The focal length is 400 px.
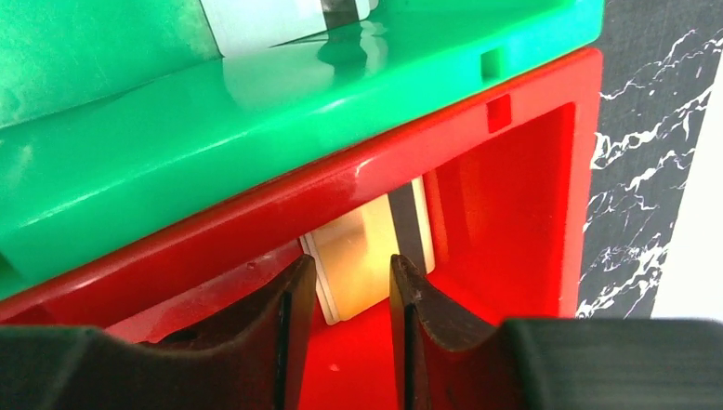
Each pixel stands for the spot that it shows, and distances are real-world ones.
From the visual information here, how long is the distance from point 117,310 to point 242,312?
30 millimetres

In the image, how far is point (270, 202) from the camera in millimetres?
67

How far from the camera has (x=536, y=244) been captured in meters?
0.13

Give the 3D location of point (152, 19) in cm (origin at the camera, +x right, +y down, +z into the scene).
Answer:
(-5.9, -5.2, 11.5)

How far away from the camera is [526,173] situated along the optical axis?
11.8 centimetres

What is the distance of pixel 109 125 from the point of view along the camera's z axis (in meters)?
0.08

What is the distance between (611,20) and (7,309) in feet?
0.85

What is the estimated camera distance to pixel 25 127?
0.340 feet

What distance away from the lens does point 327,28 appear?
0.14 metres

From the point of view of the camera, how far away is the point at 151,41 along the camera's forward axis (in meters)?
0.12

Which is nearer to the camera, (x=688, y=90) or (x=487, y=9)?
(x=487, y=9)

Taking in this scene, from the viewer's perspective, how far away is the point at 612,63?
22.0cm

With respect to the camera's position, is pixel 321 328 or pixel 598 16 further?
pixel 321 328

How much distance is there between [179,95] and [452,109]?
0.06 metres

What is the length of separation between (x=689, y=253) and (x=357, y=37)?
16.03 inches

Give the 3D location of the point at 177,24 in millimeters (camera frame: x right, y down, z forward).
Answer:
(-53, -52, 118)

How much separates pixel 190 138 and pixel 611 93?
24.5 cm

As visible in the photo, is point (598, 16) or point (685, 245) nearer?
point (598, 16)

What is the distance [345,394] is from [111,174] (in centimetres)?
12.9

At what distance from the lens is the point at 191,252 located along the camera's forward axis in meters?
0.06

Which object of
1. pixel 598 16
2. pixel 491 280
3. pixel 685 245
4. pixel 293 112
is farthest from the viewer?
pixel 685 245

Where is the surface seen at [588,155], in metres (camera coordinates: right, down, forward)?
(0.061, -0.013, 0.106)

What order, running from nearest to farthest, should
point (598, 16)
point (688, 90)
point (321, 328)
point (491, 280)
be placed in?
1. point (598, 16)
2. point (491, 280)
3. point (321, 328)
4. point (688, 90)
